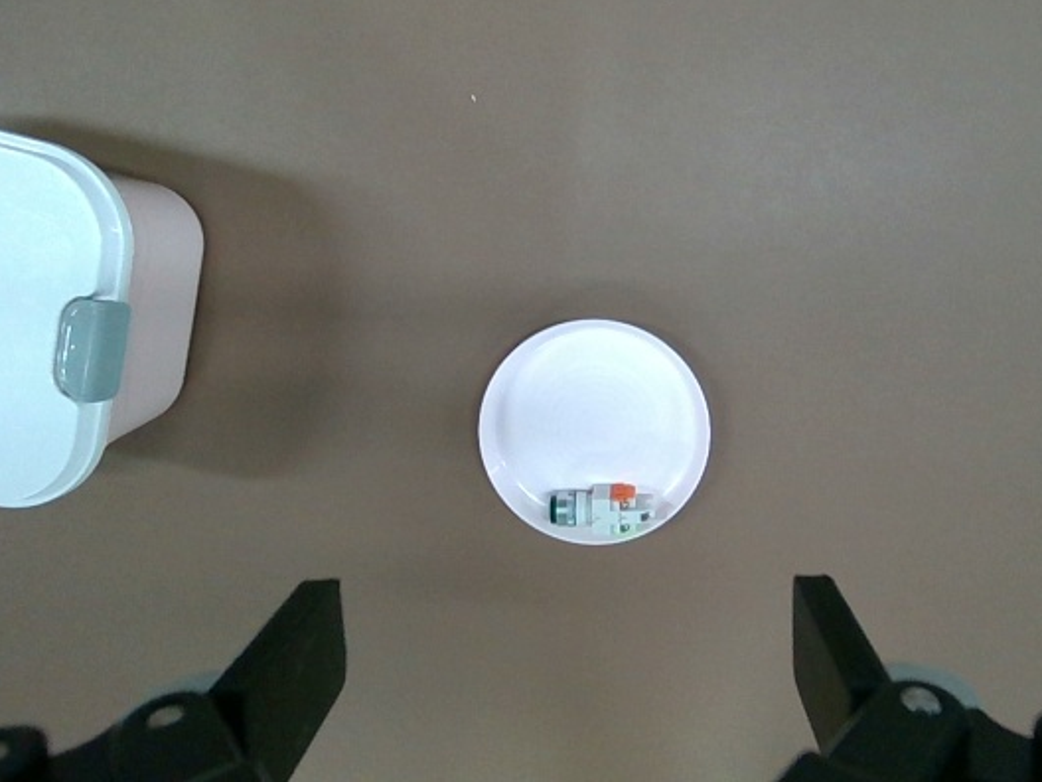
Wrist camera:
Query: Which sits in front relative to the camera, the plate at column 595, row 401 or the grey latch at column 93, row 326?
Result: grey latch
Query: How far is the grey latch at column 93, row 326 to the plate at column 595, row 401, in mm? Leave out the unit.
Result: 349
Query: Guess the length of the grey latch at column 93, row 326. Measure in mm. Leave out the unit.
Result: 65
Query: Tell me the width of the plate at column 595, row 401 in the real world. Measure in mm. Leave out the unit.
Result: 184
